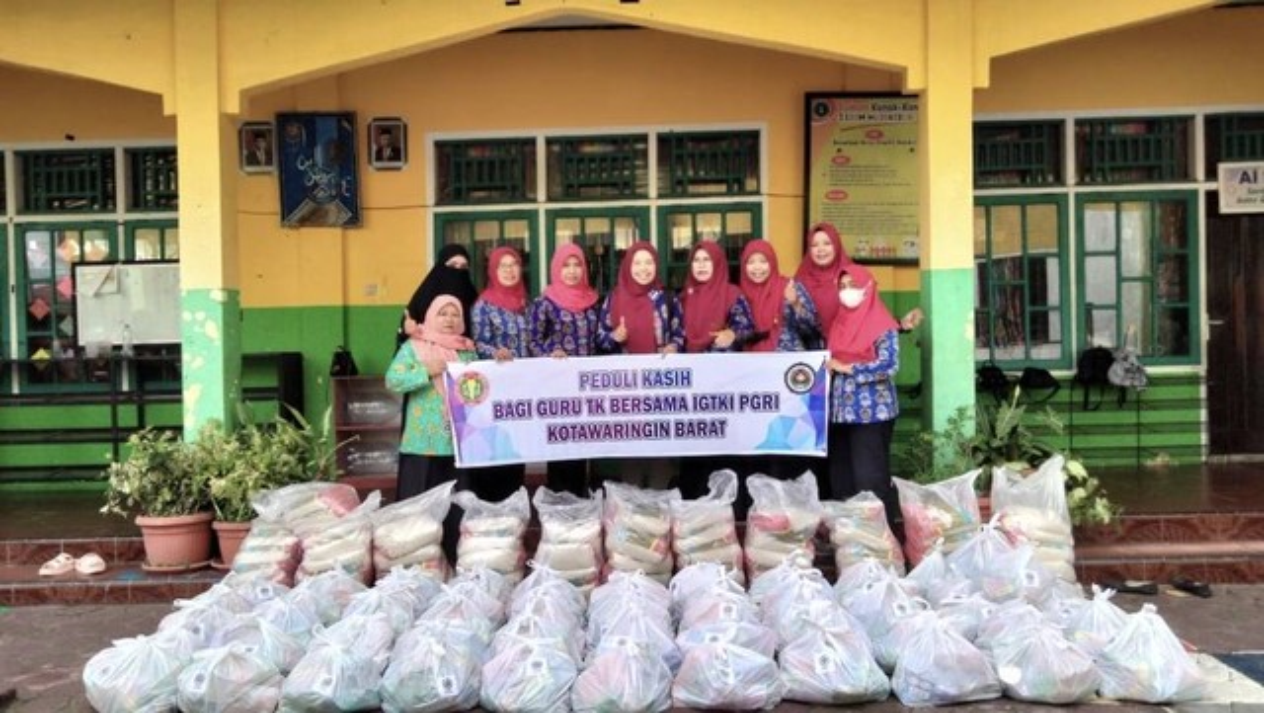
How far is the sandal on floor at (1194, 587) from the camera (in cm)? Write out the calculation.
Endpoints: (1171, 581), (1213, 592)
Physical span ≈ 22.3 cm
Apparent span = √((1213 - 1171)² + (592 - 581)²) = 43 px
Focal length ≈ 1100 px
Depth = focal length · physical span / apparent span = 1100 · 22.3 / 43 = 570.5 cm
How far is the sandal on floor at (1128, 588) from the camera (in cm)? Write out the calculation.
Endpoints: (1098, 583), (1158, 585)
Physical span ≈ 31.7 cm
Apparent span = √((1158 - 1098)² + (585 - 583)²) = 60 px
Depth = focal length · physical span / apparent span = 1100 · 31.7 / 60 = 581.2 cm
